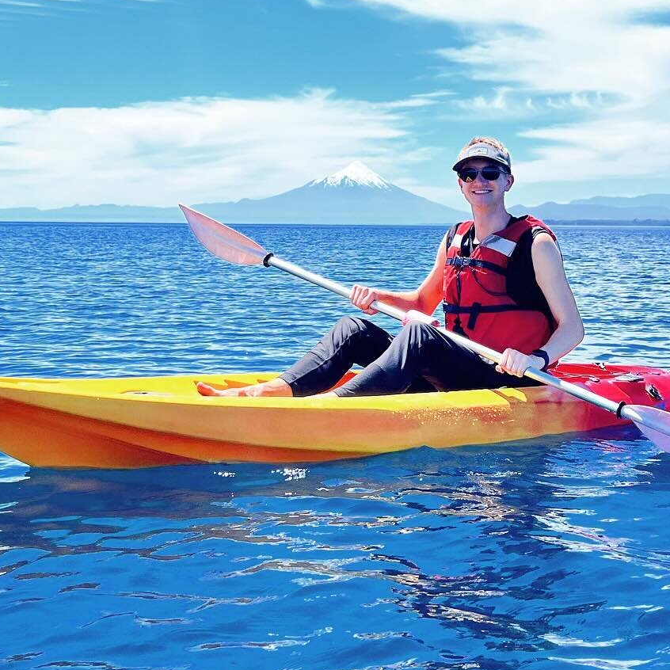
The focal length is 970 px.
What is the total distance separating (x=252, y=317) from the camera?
17.7m

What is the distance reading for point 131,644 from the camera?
373 cm

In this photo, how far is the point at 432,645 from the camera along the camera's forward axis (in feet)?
12.0

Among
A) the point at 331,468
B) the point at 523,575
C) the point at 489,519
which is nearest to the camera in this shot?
the point at 523,575

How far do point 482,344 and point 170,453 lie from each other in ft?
7.24

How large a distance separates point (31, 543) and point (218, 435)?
1451 millimetres

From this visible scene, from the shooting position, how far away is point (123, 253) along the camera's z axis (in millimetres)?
54318

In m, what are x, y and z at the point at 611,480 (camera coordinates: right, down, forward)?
(1.76, 0.93, 6.06)

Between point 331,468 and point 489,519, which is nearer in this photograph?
point 489,519

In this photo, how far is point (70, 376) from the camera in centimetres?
1004

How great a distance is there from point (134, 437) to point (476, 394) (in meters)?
2.30

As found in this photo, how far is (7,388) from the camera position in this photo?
5621mm

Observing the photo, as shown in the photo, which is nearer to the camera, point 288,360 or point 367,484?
point 367,484

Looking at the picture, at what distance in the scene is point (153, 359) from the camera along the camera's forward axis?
1148cm

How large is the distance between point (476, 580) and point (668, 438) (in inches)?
98.9

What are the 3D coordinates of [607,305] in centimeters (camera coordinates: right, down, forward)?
(577, -63, 2018)

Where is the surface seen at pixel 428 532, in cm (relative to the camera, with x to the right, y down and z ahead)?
(49, 102, 499)

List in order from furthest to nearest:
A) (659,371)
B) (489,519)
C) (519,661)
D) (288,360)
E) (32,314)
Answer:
(32,314)
(288,360)
(659,371)
(489,519)
(519,661)

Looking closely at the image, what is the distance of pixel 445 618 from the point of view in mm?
3912

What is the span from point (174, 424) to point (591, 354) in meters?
7.36

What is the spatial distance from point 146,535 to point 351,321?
2202mm

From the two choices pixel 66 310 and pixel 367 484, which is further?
pixel 66 310

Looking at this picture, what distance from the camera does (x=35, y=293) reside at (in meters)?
22.6
